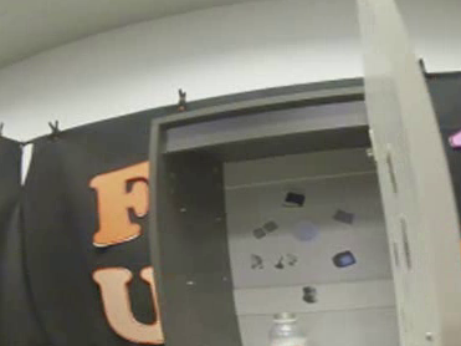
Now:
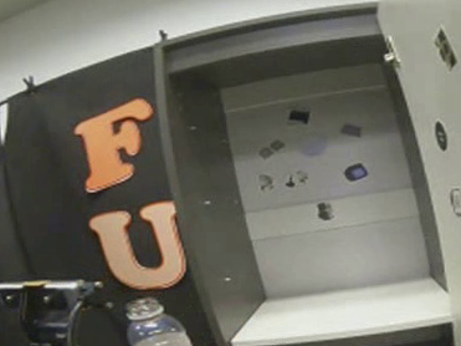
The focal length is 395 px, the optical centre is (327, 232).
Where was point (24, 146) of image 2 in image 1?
[42, 190]
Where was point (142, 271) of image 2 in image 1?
[136, 326]
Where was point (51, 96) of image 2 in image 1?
[73, 144]
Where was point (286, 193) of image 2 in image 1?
[274, 274]
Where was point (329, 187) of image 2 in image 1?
[317, 271]
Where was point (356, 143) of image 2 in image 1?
[346, 230]
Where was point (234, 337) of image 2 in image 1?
out of view
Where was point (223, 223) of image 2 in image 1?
[209, 297]
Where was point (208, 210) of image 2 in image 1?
[188, 289]
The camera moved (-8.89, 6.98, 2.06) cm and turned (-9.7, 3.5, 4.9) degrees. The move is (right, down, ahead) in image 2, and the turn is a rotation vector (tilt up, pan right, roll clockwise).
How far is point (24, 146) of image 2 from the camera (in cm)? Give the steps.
In image 1: (42, 190)
Lens distortion: too large to triangulate
Estimated depth ≈ 105.4 cm
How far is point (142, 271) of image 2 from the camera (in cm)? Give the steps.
In image 1: (136, 326)
Lens distortion: too large to triangulate
Estimated depth ≈ 118.6 cm
